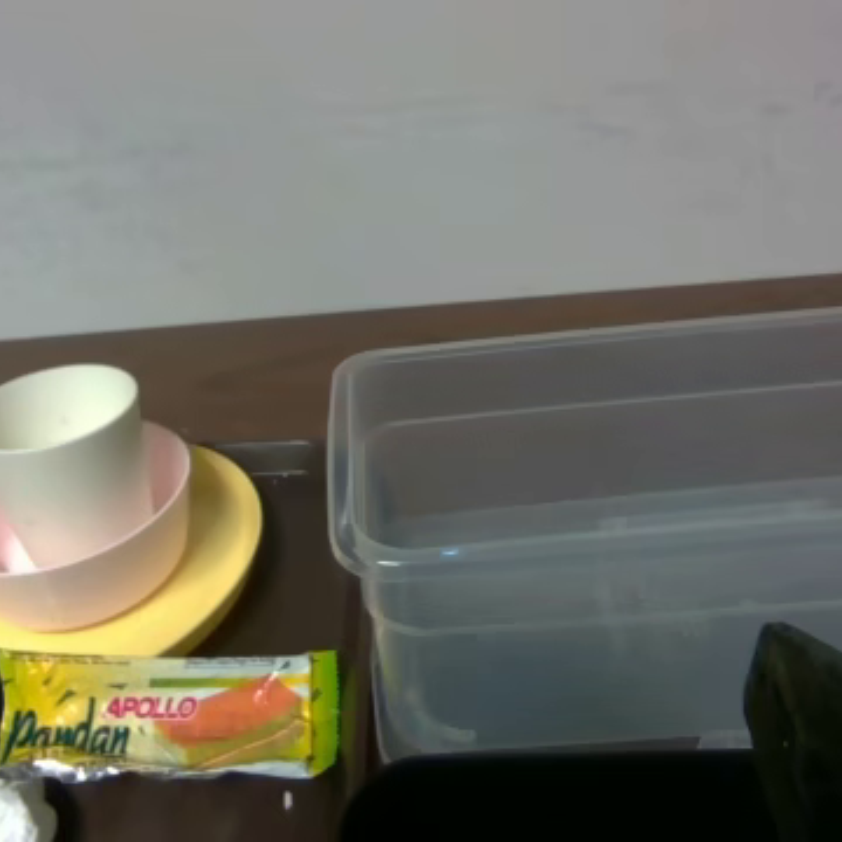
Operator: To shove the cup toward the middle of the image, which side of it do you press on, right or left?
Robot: left
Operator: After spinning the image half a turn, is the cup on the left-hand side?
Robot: no
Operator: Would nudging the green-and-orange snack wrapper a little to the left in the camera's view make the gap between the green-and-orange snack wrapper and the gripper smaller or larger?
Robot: larger
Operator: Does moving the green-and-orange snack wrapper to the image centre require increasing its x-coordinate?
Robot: yes
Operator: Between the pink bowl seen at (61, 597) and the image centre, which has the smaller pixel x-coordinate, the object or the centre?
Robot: the object
